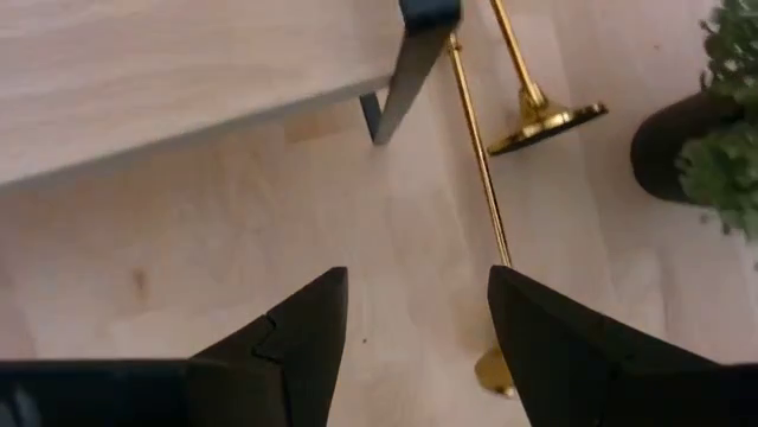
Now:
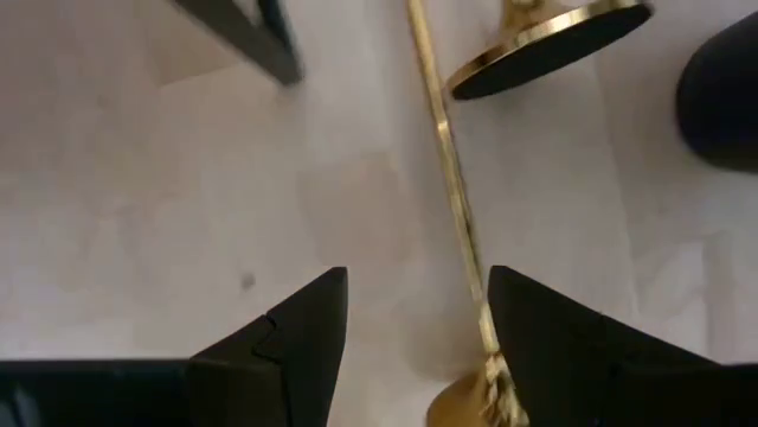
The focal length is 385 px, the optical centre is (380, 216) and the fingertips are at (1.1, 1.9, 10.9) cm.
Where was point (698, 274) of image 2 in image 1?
[654, 274]
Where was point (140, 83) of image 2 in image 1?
[278, 142]
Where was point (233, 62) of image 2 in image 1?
[344, 129]
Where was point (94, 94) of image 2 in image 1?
[246, 148]
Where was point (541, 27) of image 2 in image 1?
[547, 122]
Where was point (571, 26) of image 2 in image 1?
[563, 123]
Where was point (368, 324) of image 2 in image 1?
[428, 309]
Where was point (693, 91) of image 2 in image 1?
[640, 150]
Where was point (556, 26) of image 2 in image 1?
[555, 122]
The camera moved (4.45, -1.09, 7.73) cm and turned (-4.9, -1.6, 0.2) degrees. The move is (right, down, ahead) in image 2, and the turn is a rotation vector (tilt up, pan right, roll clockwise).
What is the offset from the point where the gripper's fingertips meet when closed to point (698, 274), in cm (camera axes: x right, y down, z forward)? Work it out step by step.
Same point in image 1: (654, 274)
Lens distortion: small
Corrected for the turn = (654, 274) rotated by (4.9, 1.6, -0.2) degrees = (668, 241)
Shift in y = 241 − 274 = -33 px
Pixels from centre = 241 − 216 = 25 px
Depth = (focal length × move down − pixels from centre × move ahead) / shift = (385 × (-1.09) − 25 × 7.73) / (-33) = (-419.65 − 193.25) / (-33) = -612.9 / (-33) = 18.6 cm
Right of the camera = (x − centre x) × depth / focal length = (698 − 380) × 18.6 / 385 = 15.4 cm
Down from the camera = (y − centre y) × depth / focal length = (274 − 216) × 18.6 / 385 = 2.8 cm
From the fingertips = (right, down, depth) − fingertips = (15.4, 2.8, 18.6) − (1.1, 1.9, 10.9) = (14.3, 0.9, 7.7) cm
Would the fingertips close on that exact spot? no
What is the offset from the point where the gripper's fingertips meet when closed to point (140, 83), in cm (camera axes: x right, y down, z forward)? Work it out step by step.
Same point in image 1: (278, 142)
Lens distortion: small
Corrected for the turn = (278, 142) rotated by (4.9, 1.6, -0.2) degrees = (287, 108)
Shift in x = 287 − 140 = 147 px
Pixels from centre = 287 − 380 = -93 px
Depth = (focal length × move right − pixels from centre × move ahead) / shift = (385 × 4.45 − (-93) × 7.73) / 147 = (1713.25 − (-718.89)) / 147 = 2432.14 / 147 = 16.5 cm
Right of the camera = (x − centre x) × depth / focal length = (140 − 380) × 16.5 / 385 = -10.3 cm
Down from the camera = (y − centre y) × depth / focal length = (83 − 216) × 16.5 / 385 = -5.7 cm
From the fingertips = (right, down, depth) − fingertips = (-10.3, -5.7, 16.5) − (1.1, 1.9, 10.9) = (-11.4, -7.6, 5.6) cm
Would the fingertips close on that exact spot? no
